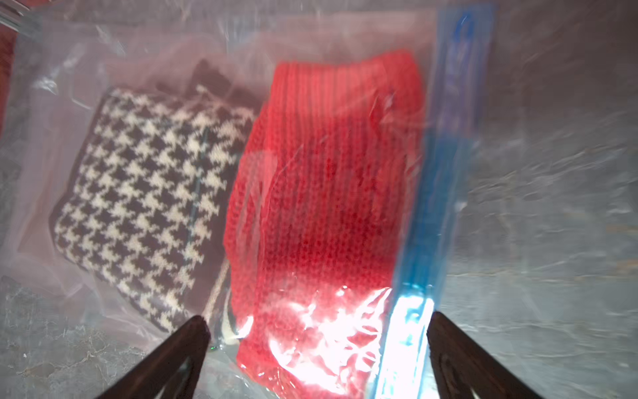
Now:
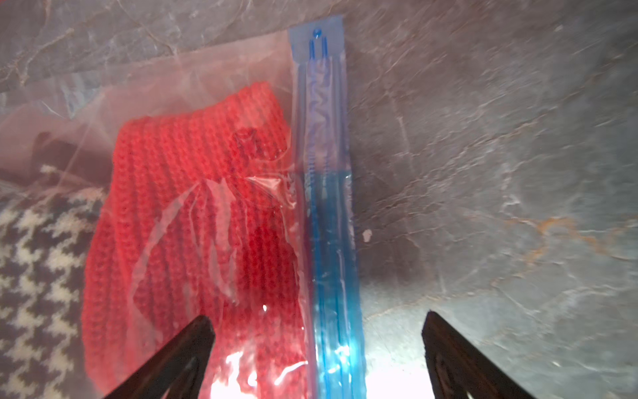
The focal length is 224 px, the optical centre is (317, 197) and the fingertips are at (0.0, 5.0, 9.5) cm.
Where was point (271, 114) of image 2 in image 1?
[411, 78]
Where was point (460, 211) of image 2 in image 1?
[561, 206]
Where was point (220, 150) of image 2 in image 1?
[360, 100]
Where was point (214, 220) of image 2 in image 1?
[344, 154]
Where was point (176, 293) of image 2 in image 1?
[298, 203]
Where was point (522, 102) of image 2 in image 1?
out of view
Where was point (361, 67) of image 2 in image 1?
[494, 56]
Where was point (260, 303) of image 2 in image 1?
[362, 235]
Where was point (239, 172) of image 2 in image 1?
[373, 121]
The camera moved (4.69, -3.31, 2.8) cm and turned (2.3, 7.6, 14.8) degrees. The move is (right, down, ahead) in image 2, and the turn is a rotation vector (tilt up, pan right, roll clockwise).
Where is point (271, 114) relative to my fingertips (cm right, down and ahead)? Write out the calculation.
Same point in image 1: (411, 78)
Lens distortion: small
With the camera's turn undone = (411, 78) rotated by (-2.3, -7.6, -14.8) degrees = (347, 78)
Disparity in x = 347 - 271 = 76 px
Pixels from centre = 347 - 317 = 30 px
Depth = (focal length × move right - pixels from centre × move ahead) / disparity = (224 × 4.69 - 30 × 2.8) / 76 = (1050.56 - 84) / 76 = 966.56 / 76 = 12.7 cm
Right of the camera ≈ -2.6 cm
Down from the camera ≈ -4.4 cm
Offset = (right, down, depth) - fingertips = (-2.6, -4.4, 12.7) - (0.0, 5.0, 9.5) = (-2.6, -9.4, 3.2) cm
Between the fingers? no
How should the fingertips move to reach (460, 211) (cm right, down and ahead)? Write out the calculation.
Same point in image 1: (561, 206)
Lens distortion: small
With the camera's turn undone = (561, 206) rotated by (-2.3, -7.6, -14.8) degrees = (500, 162)
Disparity in y = 162 - 211 = -49 px
Pixels from centre = 162 - 197 = -35 px
Depth = (focal length × move down - pixels from centre × move ahead) / disparity = (224 × (-3.31) - (-35) × 2.8) / (-49) = (-741.44 - (-98)) / (-49) = -643.44 / (-49) = 13.1 cm
Right of the camera = (x - centre x) × depth / focal length = (460 - 317) × 13.1 / 224 = 8.4 cm
Down from the camera = (y - centre y) × depth / focal length = (211 - 197) × 13.1 / 224 = 0.8 cm
Offset = (right, down, depth) - fingertips = (8.4, 0.8, 13.1) - (0.0, 5.0, 9.5) = (8.4, -4.2, 3.6) cm
Between the fingers? no
